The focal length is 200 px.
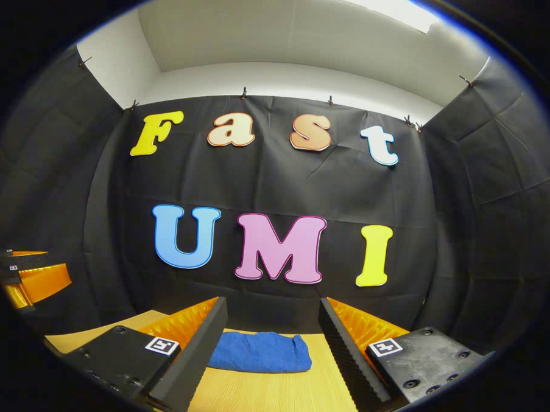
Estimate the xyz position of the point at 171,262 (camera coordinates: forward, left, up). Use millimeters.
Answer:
(735, 460, -281)

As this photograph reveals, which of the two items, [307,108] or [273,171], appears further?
[307,108]

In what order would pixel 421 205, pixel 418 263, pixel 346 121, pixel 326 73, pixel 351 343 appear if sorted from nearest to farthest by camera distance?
pixel 351 343 < pixel 418 263 < pixel 421 205 < pixel 346 121 < pixel 326 73

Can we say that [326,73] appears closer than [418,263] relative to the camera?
No

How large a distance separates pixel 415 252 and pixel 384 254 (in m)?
0.199

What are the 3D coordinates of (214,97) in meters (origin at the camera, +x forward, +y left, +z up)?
(0.917, 0.345, 0.717)

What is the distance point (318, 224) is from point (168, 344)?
2.444 ft

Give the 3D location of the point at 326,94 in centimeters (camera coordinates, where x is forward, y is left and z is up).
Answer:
(119.1, -38.4, 95.4)

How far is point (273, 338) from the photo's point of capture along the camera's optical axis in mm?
621

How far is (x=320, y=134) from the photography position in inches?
35.29

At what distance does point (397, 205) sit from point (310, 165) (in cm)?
47.4

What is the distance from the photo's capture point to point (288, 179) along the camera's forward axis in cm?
81.3

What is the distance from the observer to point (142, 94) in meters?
1.091

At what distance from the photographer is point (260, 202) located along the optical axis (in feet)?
2.596

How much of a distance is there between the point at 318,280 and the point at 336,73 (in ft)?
6.664

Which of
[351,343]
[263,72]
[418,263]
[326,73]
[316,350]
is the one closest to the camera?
[351,343]

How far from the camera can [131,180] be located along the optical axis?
0.776m

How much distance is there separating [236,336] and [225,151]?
934 millimetres

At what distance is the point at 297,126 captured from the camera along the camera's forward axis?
90.4 cm

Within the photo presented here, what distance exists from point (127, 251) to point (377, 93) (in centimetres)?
229.1

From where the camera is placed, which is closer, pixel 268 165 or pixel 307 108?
pixel 268 165

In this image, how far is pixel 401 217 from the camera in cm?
78.3

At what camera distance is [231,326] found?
701mm
